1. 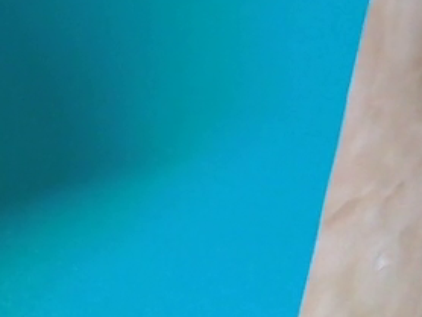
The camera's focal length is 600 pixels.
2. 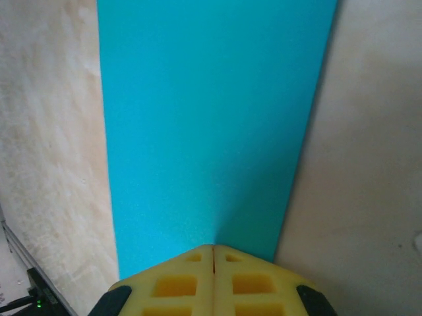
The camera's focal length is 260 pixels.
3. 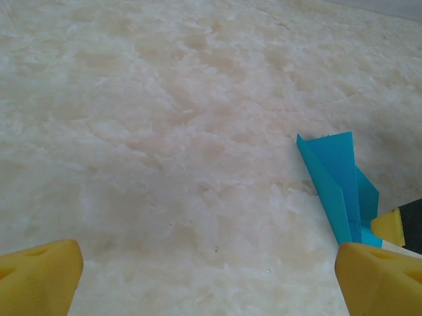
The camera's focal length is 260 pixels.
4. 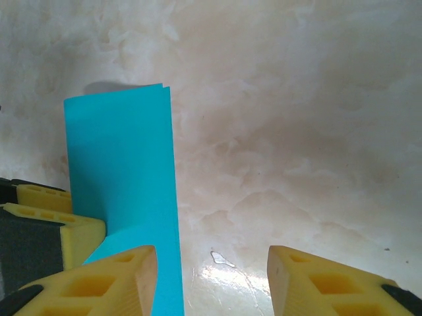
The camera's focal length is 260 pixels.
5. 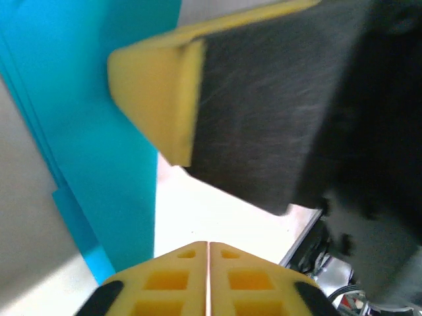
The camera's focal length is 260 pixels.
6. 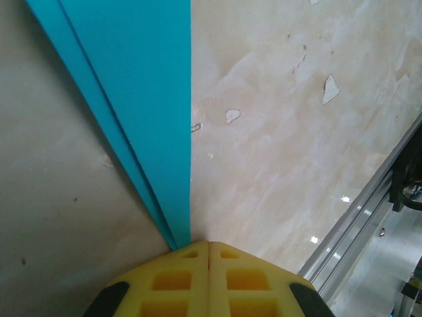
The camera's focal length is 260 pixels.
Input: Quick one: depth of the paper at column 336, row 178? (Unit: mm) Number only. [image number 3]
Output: 290
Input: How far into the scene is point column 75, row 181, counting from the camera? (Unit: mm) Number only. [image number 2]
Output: 186
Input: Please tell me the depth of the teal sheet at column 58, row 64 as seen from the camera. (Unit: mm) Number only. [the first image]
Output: 93
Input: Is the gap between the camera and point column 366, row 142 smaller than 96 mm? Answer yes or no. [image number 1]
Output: No.
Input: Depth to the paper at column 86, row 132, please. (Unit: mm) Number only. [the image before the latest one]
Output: 84
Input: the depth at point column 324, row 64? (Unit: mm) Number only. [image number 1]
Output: 158
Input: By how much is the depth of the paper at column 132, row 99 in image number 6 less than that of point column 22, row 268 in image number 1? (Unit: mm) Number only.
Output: 39
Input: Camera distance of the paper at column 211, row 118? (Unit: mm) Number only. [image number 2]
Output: 83
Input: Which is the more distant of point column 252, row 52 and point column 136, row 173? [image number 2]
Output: point column 136, row 173
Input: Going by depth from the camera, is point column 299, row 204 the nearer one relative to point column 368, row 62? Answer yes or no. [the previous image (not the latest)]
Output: No.
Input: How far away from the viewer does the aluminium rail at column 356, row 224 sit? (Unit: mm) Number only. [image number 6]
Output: 210
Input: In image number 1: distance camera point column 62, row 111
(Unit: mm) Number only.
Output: 96
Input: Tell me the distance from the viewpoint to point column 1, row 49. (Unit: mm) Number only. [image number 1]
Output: 85
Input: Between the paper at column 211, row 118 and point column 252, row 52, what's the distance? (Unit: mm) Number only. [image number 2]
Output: 24
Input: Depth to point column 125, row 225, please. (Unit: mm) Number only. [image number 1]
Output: 114
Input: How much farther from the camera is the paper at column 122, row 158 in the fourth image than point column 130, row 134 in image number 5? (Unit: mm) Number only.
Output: 95
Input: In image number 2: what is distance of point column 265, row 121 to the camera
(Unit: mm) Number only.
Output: 71
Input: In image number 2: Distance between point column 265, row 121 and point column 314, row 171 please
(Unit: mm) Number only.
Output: 18
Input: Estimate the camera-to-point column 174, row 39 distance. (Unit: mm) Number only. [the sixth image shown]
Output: 60
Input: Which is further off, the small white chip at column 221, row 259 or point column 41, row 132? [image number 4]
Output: point column 41, row 132
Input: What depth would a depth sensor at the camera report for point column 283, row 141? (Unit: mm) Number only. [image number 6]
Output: 107
